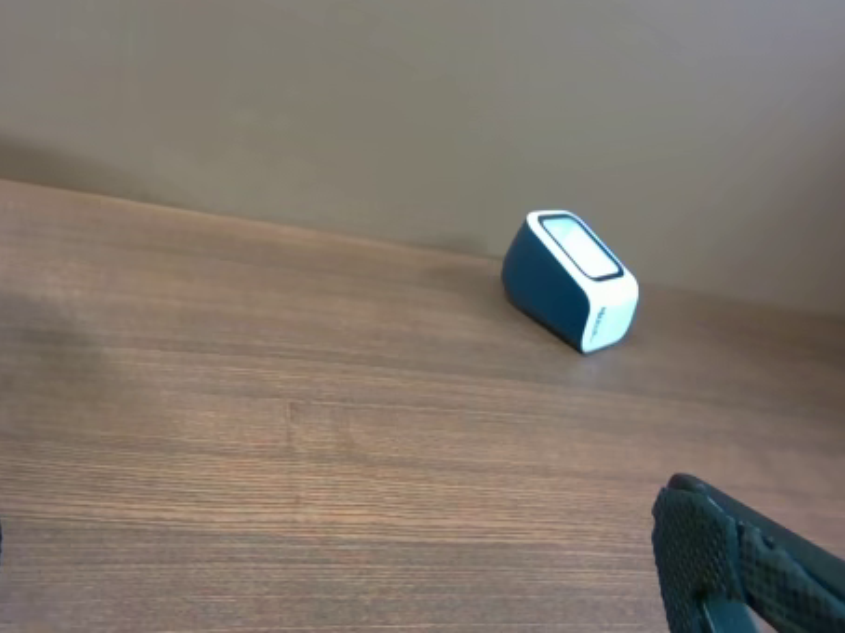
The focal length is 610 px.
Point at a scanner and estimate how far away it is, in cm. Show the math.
Location: (574, 282)
Endpoints: (514, 239), (631, 321)
Size in the image = √((631 - 514)² + (321 - 239)²) = 143 px
Real size ≈ 13.2 cm
Distance from the camera = focal length × real size / size in the image = 610 × 13.2 / 143 = 56.3 cm
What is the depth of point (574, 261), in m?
0.54
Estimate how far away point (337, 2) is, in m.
0.53
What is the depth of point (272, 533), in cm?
29.9
